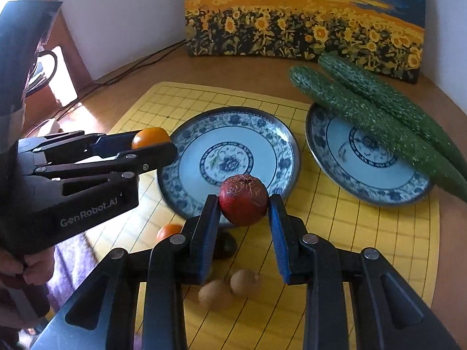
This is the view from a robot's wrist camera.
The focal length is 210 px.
need width of the wrinkled red fruit near [244, 196]
(Unit: inches)

The wrinkled red fruit near [244, 196]: about 1.0 inches.

Along the viewing direction, how far away is the wrinkled red fruit near [244, 196]? (Unit: inches)

4.1 inches from the camera.

